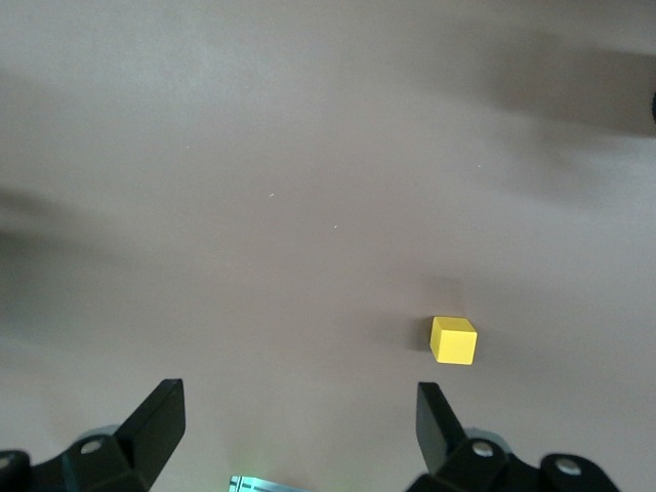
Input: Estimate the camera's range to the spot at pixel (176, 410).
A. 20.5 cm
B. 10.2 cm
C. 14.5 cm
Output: C
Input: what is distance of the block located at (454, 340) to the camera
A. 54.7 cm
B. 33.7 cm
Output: A
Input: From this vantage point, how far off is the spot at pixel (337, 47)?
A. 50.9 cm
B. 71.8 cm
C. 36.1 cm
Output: A
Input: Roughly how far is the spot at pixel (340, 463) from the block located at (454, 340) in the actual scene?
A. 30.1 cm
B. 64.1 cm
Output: A
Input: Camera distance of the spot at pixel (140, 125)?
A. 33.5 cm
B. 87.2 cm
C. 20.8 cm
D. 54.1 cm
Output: D
